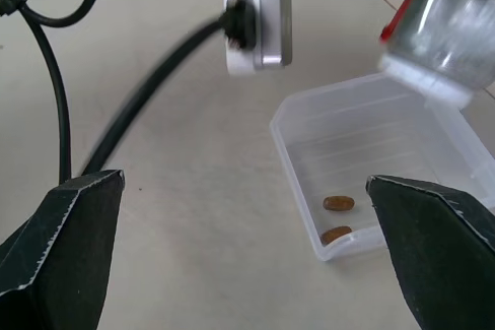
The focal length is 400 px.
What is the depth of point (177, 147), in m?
0.288
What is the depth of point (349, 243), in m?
0.224
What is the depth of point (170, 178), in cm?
27.5
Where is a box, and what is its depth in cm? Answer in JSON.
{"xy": [394, 162], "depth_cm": 26.4}
